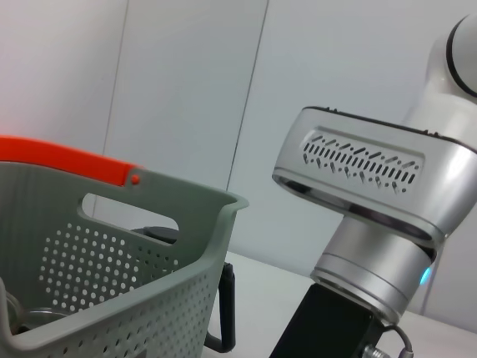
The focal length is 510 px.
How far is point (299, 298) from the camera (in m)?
0.772
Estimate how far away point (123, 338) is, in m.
0.268
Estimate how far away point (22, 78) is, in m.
0.491
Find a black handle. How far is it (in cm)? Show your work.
Position in the image: (223, 345)
Edges: (218, 351), (235, 282)
Size in pixels = √((235 − 218)² + (351 − 282)²) = 71 px
Actual size ≈ 7.4 cm
Depth = focal length × actual size / size in pixels = 510 × 7.4 / 71 = 53.2 cm
